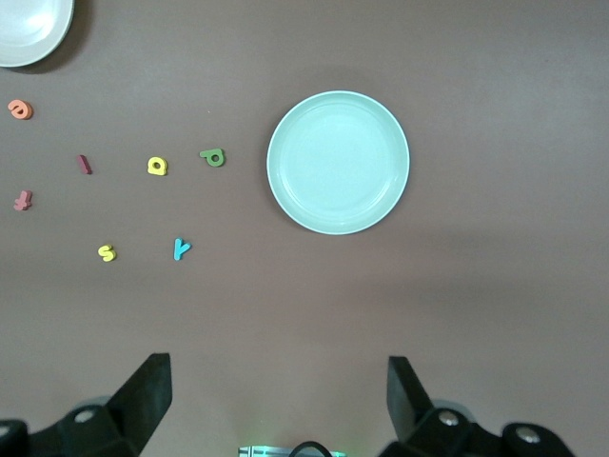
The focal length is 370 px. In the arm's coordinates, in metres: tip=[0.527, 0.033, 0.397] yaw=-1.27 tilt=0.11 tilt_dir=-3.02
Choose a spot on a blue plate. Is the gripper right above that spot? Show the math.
Blue plate: at (337, 159)
Spot straight below the gripper: (301, 213)
Offset right in the picture ≈ 0.051 m
Offset up in the picture ≈ 0.077 m
Picture right, in the arm's axes = (cos(yaw), sin(yaw)) = (cos(-1.27), sin(-1.27)) = (0.296, -0.955)
Picture up, in the arm's axes = (-sin(yaw), cos(yaw)) = (0.955, 0.296)
Move = offset right × picture right + offset up × picture up = 0.051 × (0.296, -0.955) + 0.077 × (0.955, 0.296) = (0.089, -0.026) m
Goal = tip + move = (0.527, 0.033) + (0.089, -0.026) = (0.616, 0.007) m
Distance to move = √(0.089² + (-0.026)²) = 0.093 m
Lined up (within 0.02 m)? 0.093 ≥ 0.02, so no
